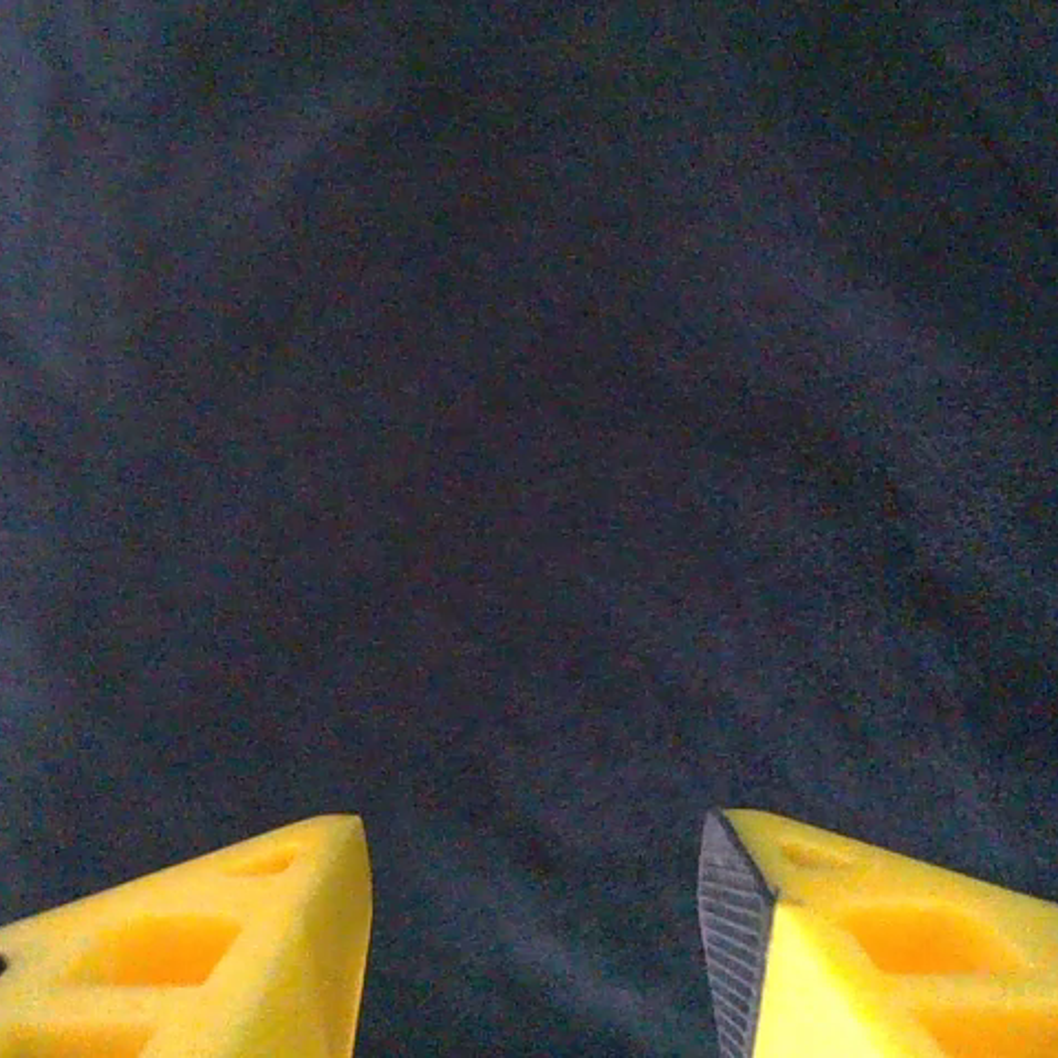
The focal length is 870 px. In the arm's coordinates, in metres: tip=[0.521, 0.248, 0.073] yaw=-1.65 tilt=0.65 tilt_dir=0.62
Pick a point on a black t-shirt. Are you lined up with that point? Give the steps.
Black t-shirt: at (523, 435)
Where the gripper would land if it went straight down: (686, 745)
Offset right in the picture ≈ -0.029 m
Offset up in the picture ≈ 0.055 m
Picture right, in the arm's axes = (cos(yaw), sin(yaw)) = (cos(-1.65), sin(-1.65)) = (-0.079, -0.997)
Picture up, in the arm's axes = (-sin(yaw), cos(yaw)) = (0.997, -0.079)
Move = offset right · picture right + offset up · picture up = -0.029 · (-0.079, -0.997) + 0.055 · (0.997, -0.079) = (0.057, 0.025) m
New position = tip + move = (0.521, 0.248) + (0.057, 0.025) = (0.578, 0.273) m
Length of the move = √(0.057² + 0.025²) = 0.062 m
Lined up (within 0.02 m)? 0.062 ≥ 0.02, so no
